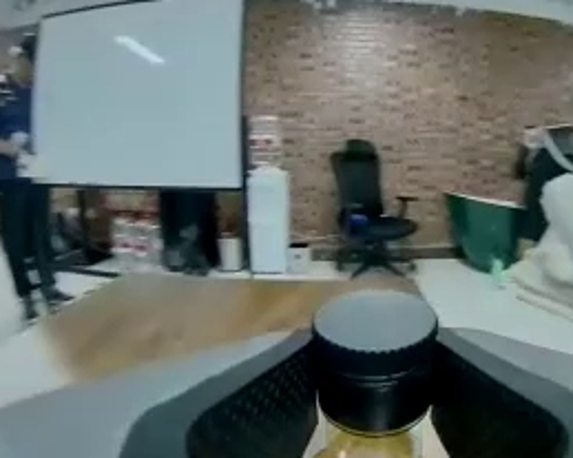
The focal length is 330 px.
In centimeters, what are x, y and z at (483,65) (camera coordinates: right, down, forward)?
(186.4, -158.0, 258.7)

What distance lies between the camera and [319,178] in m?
3.075

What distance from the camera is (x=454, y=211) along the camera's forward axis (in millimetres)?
2837

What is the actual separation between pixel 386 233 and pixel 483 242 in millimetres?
903

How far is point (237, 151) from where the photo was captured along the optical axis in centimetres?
145.1

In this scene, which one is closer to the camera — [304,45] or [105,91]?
[105,91]

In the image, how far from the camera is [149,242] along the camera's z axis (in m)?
2.899

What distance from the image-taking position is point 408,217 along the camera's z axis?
299.7 centimetres

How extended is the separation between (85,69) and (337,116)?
2090 mm

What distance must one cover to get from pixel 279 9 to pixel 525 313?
336.8 centimetres

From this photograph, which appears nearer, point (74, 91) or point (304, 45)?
point (74, 91)

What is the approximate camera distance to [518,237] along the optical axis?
2228mm

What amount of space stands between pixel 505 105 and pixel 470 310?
2.071m

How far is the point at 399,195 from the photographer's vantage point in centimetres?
298.9

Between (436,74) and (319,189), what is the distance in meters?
1.591

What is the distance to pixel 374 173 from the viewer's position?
2714 millimetres

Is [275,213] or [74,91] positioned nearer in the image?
[74,91]

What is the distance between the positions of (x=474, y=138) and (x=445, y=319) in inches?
71.48

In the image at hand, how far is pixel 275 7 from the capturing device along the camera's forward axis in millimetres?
2842

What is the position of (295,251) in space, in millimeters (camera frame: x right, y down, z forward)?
(71, 188, 2868)

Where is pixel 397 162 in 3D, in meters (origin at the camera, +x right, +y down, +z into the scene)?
(1.015, -0.610, 2.930)
